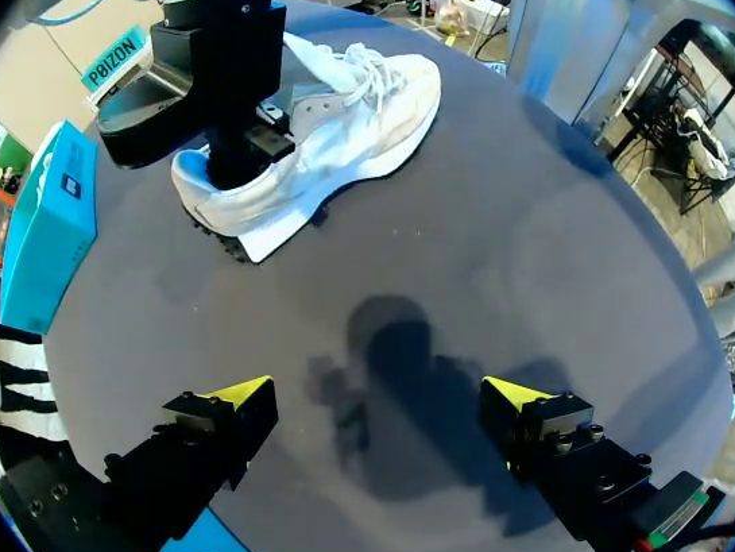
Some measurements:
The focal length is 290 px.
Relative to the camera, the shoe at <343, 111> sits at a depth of 19.1 centimetres.
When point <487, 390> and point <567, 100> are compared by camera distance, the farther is point <567, 100>.
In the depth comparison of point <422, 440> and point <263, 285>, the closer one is point <422, 440>.
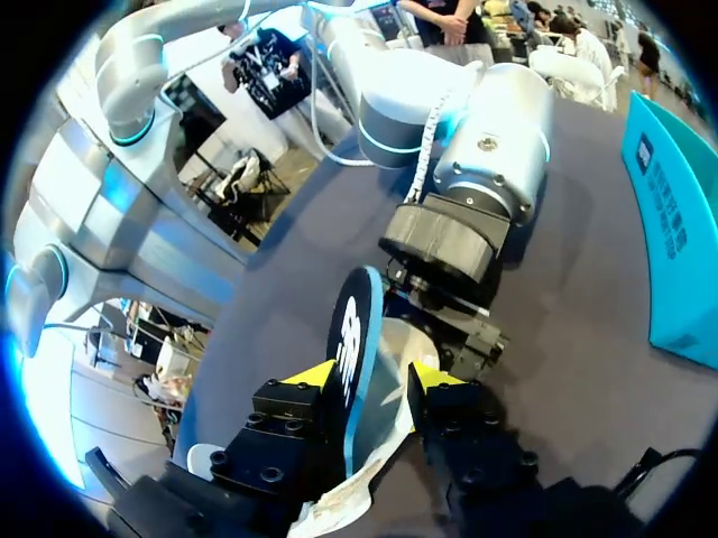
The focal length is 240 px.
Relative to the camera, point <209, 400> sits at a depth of 30.7 centimetres.
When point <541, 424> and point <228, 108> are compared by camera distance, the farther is point <228, 108>.
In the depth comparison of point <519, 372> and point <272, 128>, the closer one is point <519, 372>.
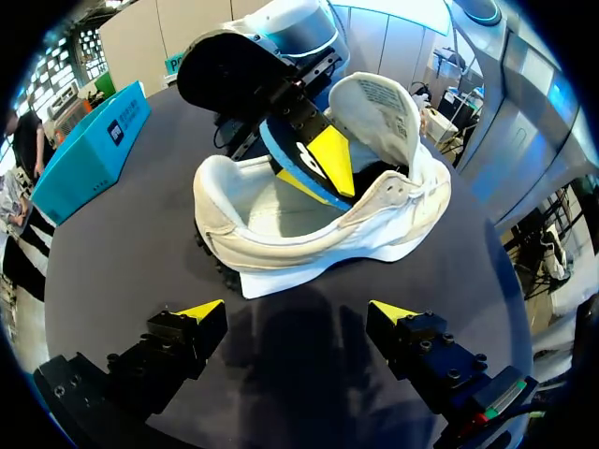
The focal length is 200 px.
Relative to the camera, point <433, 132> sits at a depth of 157.9 centimetres.
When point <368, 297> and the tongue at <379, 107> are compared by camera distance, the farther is point <368, 297>.
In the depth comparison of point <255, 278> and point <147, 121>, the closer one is point <255, 278>.
